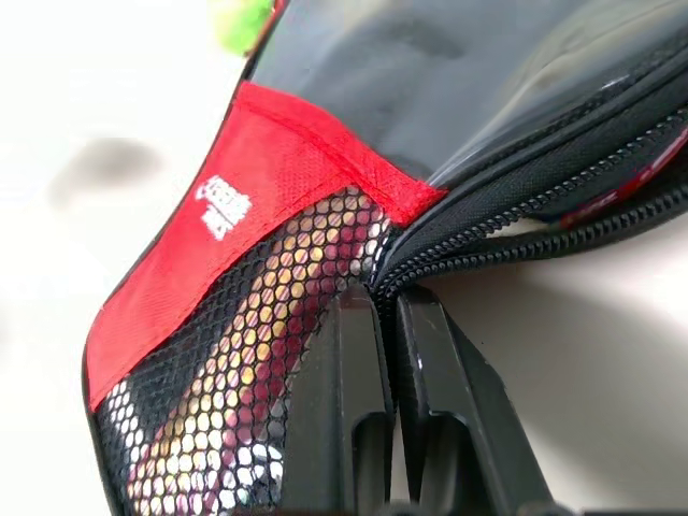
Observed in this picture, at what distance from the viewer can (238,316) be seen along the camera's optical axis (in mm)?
111

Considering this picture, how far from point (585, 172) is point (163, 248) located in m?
0.126

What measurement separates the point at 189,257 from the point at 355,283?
0.202 ft

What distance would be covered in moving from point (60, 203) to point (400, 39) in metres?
0.217

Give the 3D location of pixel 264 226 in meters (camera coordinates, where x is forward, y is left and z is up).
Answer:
(0.115, 0.020, 0.009)

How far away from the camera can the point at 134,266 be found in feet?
0.510

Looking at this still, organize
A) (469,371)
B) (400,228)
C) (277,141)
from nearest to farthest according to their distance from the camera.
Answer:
(469,371)
(400,228)
(277,141)

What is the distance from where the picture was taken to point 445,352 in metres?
0.070

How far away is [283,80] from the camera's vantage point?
0.458 feet

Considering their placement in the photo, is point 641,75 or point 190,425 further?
point 190,425

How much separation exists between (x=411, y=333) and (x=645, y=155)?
50mm

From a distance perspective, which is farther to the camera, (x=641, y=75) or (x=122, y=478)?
(x=122, y=478)

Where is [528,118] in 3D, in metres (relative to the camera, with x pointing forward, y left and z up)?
(0.078, -0.035, 0.026)

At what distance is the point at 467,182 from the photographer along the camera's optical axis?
0.084 metres

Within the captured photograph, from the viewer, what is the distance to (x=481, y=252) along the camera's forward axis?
84 mm

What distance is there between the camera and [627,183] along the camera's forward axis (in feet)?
0.245

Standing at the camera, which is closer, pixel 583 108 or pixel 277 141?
pixel 583 108

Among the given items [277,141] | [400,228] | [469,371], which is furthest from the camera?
[277,141]

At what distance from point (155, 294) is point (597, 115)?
4.99 inches

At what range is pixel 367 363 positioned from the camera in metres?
0.067

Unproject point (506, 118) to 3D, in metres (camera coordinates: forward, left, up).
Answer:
(0.082, -0.033, 0.027)

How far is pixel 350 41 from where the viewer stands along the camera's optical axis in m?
0.129

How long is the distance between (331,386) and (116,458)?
9.4cm
